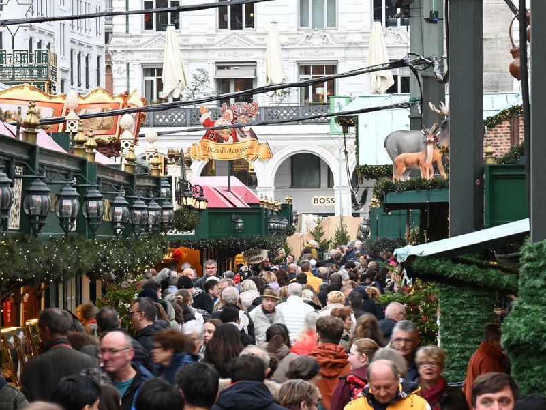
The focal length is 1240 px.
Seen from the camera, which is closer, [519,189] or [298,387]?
[298,387]

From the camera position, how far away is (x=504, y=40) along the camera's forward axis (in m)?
23.8

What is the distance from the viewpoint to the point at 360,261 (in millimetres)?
38344

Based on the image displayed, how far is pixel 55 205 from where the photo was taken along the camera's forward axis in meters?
14.8

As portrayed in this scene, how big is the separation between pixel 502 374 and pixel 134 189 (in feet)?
45.9

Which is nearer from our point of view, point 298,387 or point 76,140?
point 298,387

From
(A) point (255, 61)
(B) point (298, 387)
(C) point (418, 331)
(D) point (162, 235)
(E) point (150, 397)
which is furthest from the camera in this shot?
(A) point (255, 61)

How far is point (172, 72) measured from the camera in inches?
1833

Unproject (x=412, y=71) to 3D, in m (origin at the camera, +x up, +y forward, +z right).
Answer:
(2.35, 21.97, 2.47)

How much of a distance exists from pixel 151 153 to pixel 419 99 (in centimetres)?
553

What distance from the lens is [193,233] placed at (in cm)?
3317

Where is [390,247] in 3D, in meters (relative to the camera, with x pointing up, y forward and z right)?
(-1.17, 34.41, 3.25)

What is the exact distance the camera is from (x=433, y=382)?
871cm

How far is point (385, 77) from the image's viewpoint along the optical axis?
118 feet

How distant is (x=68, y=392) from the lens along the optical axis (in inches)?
266

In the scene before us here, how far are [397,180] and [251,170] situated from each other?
157 ft

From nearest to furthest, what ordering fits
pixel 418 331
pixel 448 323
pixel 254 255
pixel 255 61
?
pixel 448 323, pixel 418 331, pixel 254 255, pixel 255 61

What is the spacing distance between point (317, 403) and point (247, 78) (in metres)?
57.7

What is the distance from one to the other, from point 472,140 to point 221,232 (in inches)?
910

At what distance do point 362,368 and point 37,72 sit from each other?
4517 cm

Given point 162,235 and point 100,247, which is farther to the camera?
point 162,235

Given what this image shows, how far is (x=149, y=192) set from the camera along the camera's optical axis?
74.5ft

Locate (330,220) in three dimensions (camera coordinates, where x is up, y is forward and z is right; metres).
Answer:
(-0.67, 55.03, 2.57)
